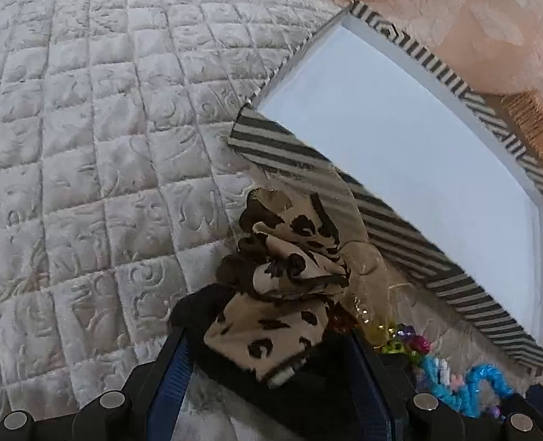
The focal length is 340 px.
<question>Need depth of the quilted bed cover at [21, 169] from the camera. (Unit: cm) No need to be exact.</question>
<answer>14 centimetres</answer>
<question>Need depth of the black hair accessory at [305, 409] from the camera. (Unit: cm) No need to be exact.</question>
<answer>12 centimetres</answer>
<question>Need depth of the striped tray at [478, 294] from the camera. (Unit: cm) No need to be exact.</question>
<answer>18 centimetres</answer>
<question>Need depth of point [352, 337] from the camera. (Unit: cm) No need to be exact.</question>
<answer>11 centimetres</answer>
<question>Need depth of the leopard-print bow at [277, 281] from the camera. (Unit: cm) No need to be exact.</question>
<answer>12 centimetres</answer>
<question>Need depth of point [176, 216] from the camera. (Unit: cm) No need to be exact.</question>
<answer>16 centimetres</answer>
